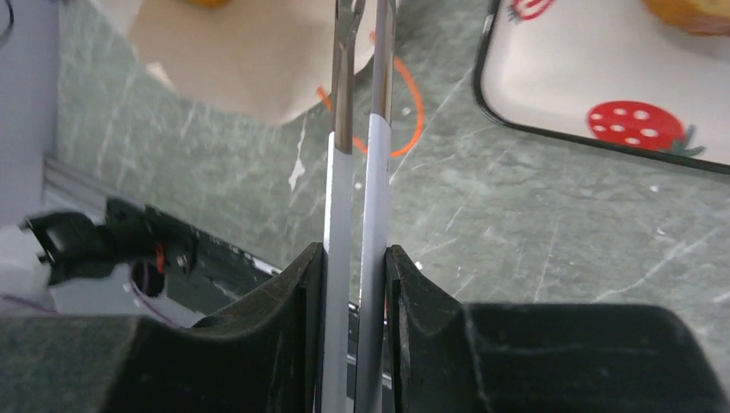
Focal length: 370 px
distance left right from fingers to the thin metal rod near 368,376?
right 0.005 m
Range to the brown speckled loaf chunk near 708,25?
roughly 0.241 m
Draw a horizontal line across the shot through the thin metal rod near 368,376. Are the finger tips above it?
yes
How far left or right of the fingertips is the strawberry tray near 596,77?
right 0.188 m
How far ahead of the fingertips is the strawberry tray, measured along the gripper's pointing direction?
roughly 0.192 m
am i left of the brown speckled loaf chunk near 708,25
yes
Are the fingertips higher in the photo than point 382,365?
yes
